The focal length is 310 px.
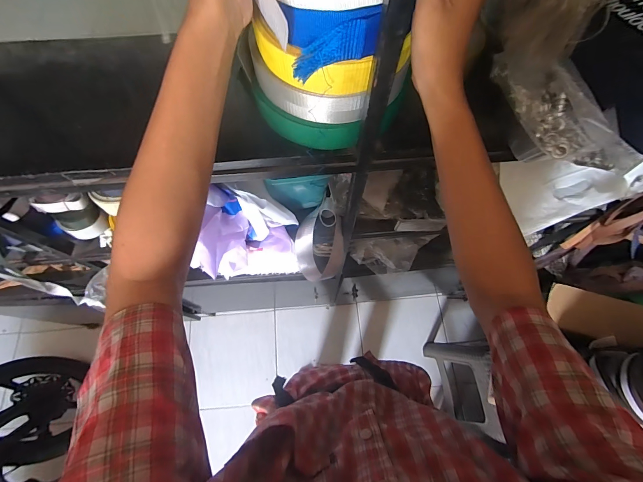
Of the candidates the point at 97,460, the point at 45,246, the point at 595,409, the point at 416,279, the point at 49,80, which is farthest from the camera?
the point at 416,279

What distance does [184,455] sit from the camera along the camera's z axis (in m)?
0.20

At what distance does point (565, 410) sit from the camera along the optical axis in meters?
0.23

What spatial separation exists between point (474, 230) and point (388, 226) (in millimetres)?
340

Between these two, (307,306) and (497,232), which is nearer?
(497,232)

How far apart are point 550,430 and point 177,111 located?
37.5cm

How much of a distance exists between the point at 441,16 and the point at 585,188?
49.1 cm

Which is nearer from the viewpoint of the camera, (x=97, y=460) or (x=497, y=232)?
(x=97, y=460)

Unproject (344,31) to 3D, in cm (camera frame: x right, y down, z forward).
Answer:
(1.9, -17.9, 26.6)

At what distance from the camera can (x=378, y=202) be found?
56.8cm

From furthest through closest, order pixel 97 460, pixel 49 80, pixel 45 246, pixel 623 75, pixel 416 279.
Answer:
pixel 416 279, pixel 45 246, pixel 49 80, pixel 623 75, pixel 97 460

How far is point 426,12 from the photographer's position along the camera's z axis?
9.62 inches

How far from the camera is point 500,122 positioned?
15.81 inches

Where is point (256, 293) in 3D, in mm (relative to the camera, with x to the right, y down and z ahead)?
(-317, 256, 1528)

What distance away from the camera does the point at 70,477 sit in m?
0.17

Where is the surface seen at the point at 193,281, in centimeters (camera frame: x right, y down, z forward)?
(-35.0, 11.1, 84.8)

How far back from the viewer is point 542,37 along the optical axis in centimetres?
24.4

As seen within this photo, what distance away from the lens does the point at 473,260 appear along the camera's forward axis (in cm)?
33.9

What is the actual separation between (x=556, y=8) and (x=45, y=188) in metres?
0.55

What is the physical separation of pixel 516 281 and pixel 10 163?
1.957 feet

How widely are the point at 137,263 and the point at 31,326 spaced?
1.75 meters

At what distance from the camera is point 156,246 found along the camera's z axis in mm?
261

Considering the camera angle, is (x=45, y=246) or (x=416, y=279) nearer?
(x=45, y=246)
